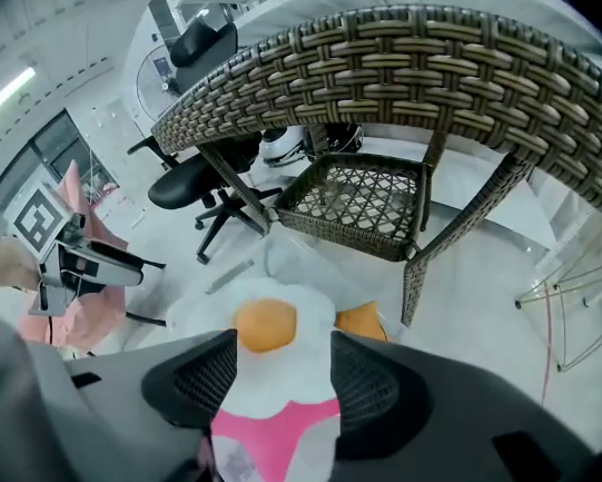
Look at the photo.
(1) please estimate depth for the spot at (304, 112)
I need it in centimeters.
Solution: 10.2cm
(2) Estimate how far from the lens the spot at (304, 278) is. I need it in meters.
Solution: 0.413m
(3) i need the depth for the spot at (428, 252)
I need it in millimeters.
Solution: 225mm
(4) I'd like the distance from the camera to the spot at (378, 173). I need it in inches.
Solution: 20.4in
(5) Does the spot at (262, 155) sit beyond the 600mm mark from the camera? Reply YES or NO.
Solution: YES
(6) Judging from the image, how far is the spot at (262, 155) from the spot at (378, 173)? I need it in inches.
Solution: 30.5in
